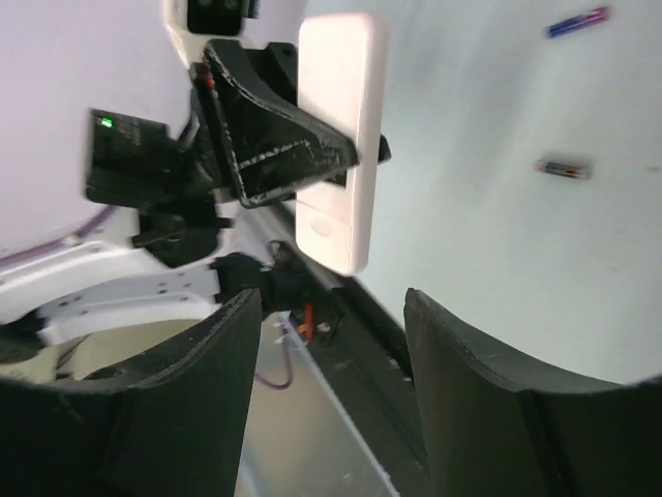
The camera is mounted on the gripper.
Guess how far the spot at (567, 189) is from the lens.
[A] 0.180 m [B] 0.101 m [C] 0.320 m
[C]
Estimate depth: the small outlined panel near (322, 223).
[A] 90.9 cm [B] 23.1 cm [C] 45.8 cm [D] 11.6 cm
[B]
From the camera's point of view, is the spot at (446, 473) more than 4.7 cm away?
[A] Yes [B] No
[A]
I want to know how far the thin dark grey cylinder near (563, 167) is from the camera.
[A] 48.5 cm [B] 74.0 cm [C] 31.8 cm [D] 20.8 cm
[C]
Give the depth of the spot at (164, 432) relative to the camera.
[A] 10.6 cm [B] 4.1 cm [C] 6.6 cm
[C]
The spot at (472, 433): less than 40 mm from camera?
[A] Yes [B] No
[B]
